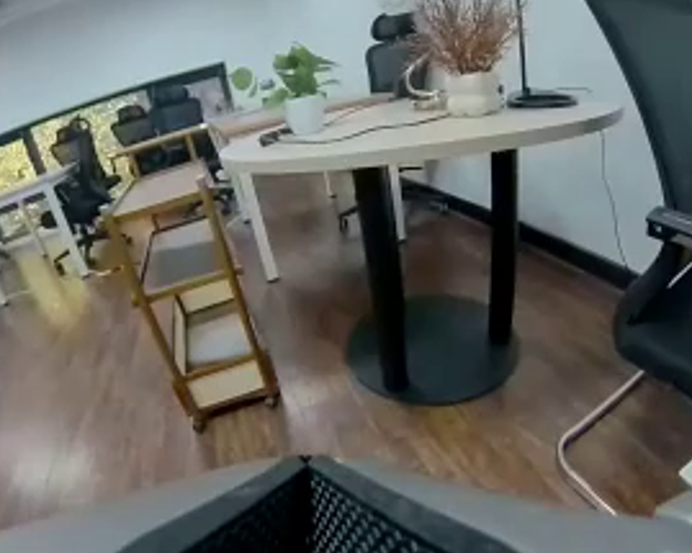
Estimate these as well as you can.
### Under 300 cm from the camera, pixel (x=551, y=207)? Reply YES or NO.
YES

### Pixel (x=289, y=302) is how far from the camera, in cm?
Around 168.3 cm

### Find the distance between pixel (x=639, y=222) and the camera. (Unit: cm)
Around 122.5 cm

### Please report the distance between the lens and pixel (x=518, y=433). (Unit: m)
Around 0.930 m

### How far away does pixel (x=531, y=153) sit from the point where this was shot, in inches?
Around 63.5 in

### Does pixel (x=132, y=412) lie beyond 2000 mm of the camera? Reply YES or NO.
NO

